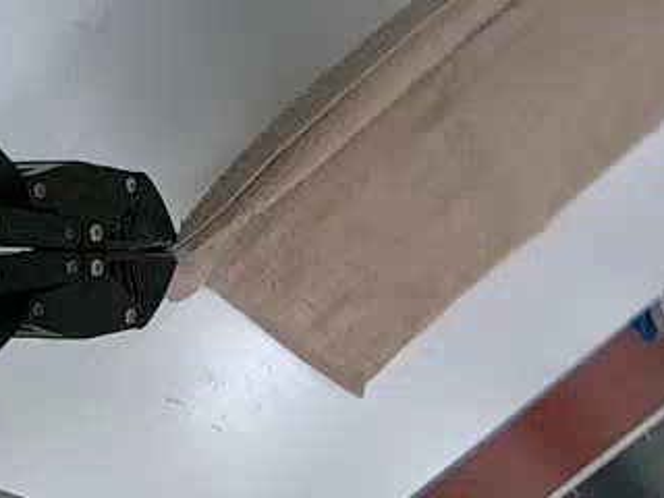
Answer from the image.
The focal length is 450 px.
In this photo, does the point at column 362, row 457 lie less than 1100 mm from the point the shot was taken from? Yes.
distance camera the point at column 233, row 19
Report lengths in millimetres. It's 248 mm away.
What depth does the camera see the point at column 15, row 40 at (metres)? 0.221 m.
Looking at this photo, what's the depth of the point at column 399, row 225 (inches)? Roughly 13.4 in from the viewpoint.
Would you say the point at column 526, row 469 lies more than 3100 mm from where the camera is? No.
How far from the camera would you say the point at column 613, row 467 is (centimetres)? Its depth is about 257.8 cm.
